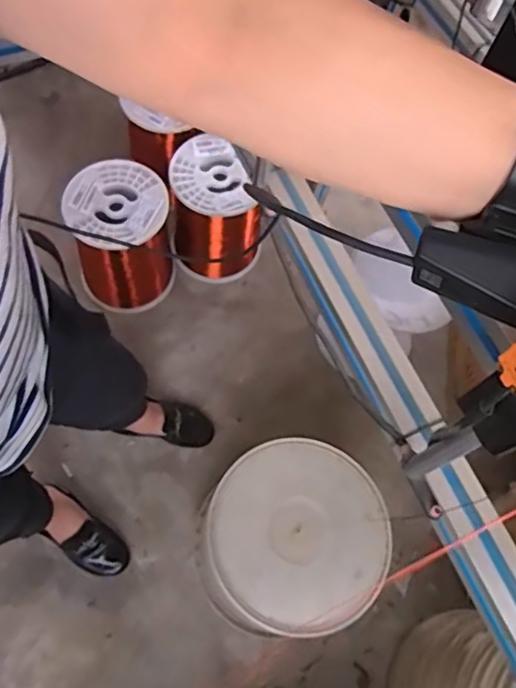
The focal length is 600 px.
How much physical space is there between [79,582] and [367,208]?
3.074 ft

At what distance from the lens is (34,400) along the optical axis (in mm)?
448

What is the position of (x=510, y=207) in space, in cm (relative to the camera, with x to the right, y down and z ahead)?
(11.2, -6.1, 26.6)

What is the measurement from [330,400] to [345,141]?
44.29 inches

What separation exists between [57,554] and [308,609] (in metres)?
0.612

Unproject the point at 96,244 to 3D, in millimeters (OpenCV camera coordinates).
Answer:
(-313, -195, 1139)

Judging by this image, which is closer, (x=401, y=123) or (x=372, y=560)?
(x=401, y=123)

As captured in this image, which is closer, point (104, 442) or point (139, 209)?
point (139, 209)

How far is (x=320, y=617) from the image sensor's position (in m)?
0.854

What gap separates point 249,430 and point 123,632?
0.466 metres

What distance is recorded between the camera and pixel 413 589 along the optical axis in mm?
1291

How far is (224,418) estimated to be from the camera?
4.440 ft

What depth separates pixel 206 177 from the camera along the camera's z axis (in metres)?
1.239

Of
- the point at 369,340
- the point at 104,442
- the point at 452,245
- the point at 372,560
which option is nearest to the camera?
the point at 452,245

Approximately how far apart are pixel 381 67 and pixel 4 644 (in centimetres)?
129.6

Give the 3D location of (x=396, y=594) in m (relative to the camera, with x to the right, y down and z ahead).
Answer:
(0.278, 0.500, 1.265)

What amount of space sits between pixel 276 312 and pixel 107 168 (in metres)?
0.518

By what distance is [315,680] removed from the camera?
118.6cm

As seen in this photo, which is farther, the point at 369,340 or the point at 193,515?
the point at 193,515

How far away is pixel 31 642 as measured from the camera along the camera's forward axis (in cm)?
119.5

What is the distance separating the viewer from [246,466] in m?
0.947

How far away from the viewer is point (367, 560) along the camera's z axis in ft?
2.913

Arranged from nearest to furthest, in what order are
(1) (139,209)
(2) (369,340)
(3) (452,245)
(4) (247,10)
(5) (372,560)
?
(4) (247,10) → (3) (452,245) → (2) (369,340) → (5) (372,560) → (1) (139,209)
